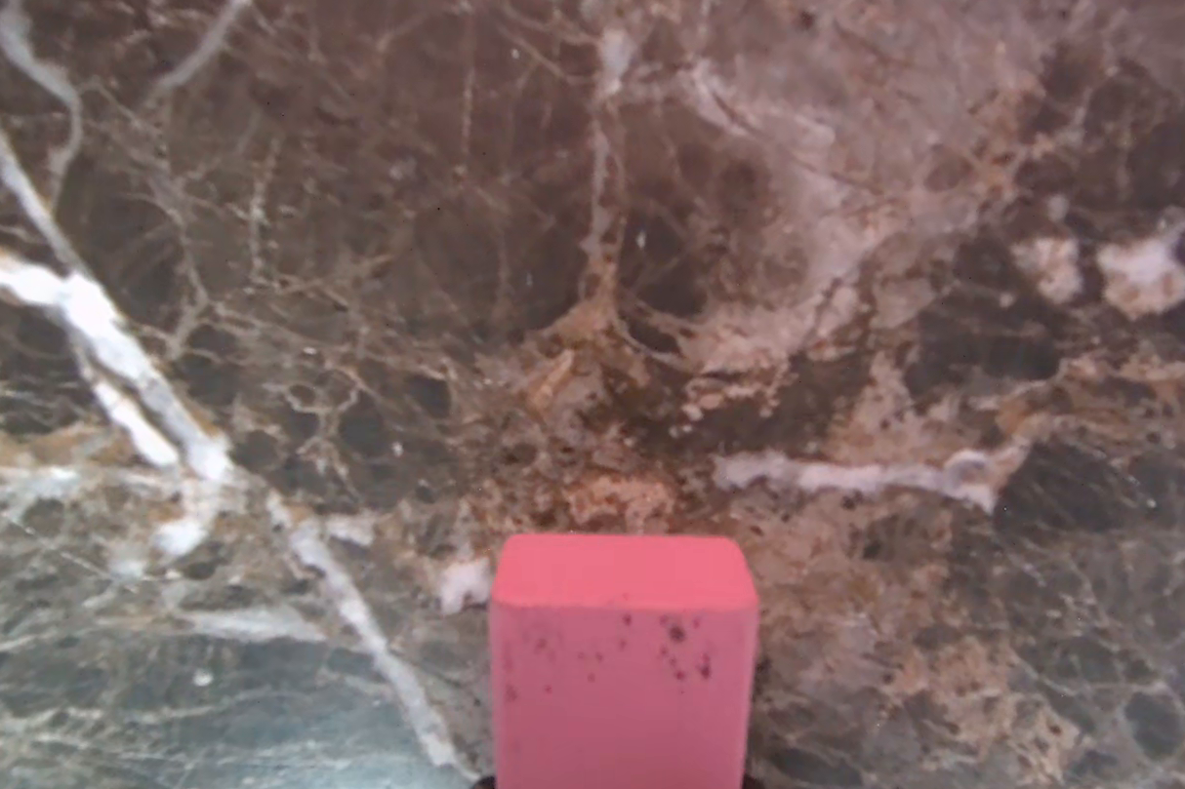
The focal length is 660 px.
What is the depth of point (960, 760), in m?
0.102
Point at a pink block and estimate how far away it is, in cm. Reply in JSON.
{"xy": [625, 618], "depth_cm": 7.5}
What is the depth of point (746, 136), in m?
0.094
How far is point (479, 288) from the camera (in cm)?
9.6
